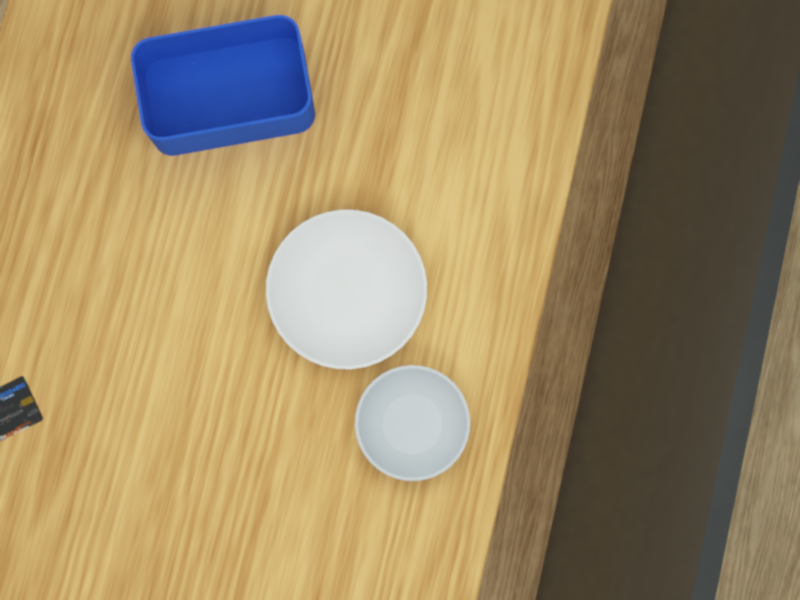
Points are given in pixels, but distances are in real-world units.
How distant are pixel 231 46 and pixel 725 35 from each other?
2.063ft

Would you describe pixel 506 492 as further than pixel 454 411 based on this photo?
Yes

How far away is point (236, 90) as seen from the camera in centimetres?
145.9

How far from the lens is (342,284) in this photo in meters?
1.428

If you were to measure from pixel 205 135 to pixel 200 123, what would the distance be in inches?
2.46

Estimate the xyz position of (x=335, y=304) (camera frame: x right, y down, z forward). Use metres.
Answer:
(-0.070, 0.005, 1.425)

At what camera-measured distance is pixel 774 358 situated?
231.7 cm

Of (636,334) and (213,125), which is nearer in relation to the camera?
(213,125)

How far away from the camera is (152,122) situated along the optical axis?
4.762 feet

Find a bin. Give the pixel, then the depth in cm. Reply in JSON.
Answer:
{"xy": [223, 85], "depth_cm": 146.0}

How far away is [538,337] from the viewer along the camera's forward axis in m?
2.324

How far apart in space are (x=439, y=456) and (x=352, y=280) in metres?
0.212

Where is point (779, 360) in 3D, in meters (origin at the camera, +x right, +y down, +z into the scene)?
(0.669, 0.107, 2.317)

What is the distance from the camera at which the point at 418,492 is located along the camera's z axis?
4.594 feet

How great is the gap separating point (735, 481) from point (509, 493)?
3.806 feet

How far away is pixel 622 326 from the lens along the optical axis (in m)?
1.973

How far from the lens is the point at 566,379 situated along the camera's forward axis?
2314 millimetres

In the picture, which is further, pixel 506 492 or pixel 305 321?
pixel 506 492
